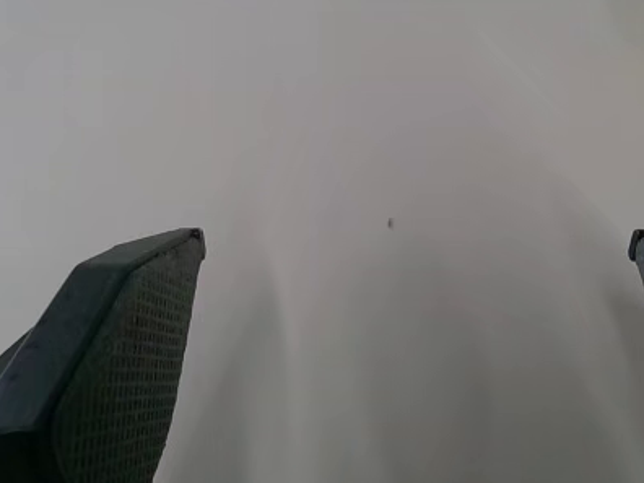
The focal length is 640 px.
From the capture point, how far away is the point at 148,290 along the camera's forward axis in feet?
0.266

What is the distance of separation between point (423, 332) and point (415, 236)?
2.5 centimetres

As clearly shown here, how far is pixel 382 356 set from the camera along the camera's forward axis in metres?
0.127

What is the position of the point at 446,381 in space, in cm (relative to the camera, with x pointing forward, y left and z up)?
(12.2, -2.4, -2.6)

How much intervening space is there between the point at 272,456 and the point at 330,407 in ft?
0.045

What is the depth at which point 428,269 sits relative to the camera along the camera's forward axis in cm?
13.9

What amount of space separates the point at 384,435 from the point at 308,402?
1.6cm

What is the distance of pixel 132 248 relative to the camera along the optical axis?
0.086m

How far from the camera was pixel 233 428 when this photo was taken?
0.120 metres

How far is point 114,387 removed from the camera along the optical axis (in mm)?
72

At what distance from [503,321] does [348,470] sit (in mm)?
42

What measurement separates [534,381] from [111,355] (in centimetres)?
8.0

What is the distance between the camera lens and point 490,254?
13.9 cm

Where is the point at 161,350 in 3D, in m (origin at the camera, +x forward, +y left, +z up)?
(0.086, 0.021, -0.014)

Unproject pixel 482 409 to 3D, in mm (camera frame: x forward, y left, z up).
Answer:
(117, -29, -31)

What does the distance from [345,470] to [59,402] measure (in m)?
0.064

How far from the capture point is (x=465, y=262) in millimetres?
138

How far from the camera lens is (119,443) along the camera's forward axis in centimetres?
7.3
